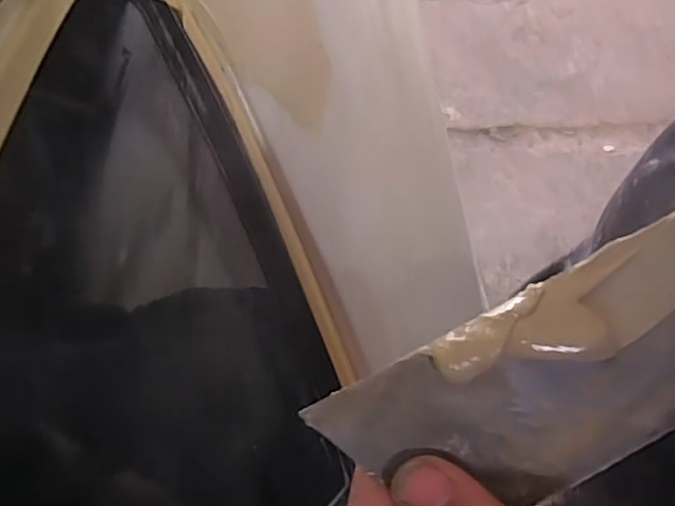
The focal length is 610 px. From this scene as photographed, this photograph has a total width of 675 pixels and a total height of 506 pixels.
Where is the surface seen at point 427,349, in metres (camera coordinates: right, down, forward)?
(0.027, 0.030, 0.185)

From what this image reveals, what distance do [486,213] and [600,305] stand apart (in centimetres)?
162.5

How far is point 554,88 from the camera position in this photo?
6.687 feet

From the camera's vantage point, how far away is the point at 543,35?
84.51 inches

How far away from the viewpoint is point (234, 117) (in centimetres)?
27.8

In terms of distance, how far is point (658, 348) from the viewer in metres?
0.201

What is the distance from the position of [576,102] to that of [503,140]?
0.958 feet

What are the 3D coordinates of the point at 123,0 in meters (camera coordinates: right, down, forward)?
(-0.086, -0.102, 0.252)

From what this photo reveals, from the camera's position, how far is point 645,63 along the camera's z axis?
204.4cm

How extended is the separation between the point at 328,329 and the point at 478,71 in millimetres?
1952

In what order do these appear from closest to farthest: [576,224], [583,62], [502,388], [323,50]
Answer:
[502,388], [323,50], [576,224], [583,62]

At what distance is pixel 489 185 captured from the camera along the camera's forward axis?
1.820 metres

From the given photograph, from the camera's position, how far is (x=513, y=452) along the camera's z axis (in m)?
0.201

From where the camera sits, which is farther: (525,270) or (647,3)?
(647,3)

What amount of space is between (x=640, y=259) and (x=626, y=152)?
1.849 m

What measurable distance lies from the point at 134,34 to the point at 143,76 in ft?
0.056

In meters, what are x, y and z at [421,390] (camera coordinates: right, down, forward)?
(0.026, 0.043, 0.188)

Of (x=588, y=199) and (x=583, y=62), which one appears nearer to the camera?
(x=588, y=199)

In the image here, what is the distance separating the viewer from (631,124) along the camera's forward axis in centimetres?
189.3

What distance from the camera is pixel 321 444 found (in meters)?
0.263

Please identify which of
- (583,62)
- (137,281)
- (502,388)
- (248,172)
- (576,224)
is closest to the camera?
(502,388)

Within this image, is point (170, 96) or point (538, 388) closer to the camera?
point (538, 388)
